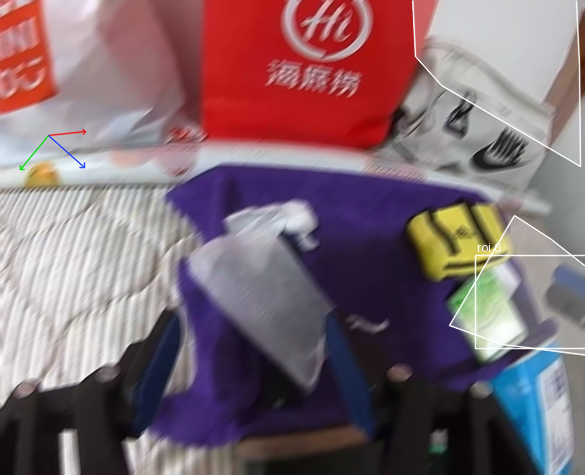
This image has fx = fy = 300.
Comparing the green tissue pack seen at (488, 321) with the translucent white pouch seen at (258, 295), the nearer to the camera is the translucent white pouch.
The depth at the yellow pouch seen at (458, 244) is 0.24 m.
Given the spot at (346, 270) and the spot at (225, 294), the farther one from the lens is the spot at (346, 270).
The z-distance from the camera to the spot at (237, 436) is 0.12 m.
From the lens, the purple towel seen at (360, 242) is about 0.27 m away.
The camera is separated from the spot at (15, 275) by 0.17 m.
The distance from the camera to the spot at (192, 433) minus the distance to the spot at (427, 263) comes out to -0.11 m.
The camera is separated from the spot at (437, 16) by 0.31 m.
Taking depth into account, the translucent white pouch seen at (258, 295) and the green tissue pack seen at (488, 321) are 0.21 m apart.
